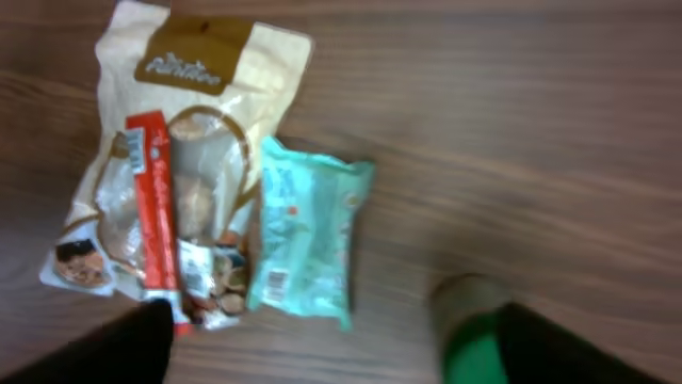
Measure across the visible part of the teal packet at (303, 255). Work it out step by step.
Actual size: about 11.8 cm
Endpoints: (294, 313), (319, 153)
Size in the image = sqrt((319 - 294)^2 + (313 - 153)^2) = 162 px
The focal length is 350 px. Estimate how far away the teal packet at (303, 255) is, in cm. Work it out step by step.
Depth = focal length * actual size / size in the image = 350 * 11.8 / 162 = 25.5 cm
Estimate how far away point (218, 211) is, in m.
0.247
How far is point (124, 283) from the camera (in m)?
0.253
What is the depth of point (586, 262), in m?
0.231
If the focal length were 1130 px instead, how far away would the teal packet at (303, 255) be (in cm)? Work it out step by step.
Depth = focal length * actual size / size in the image = 1130 * 11.8 / 162 = 82.3 cm
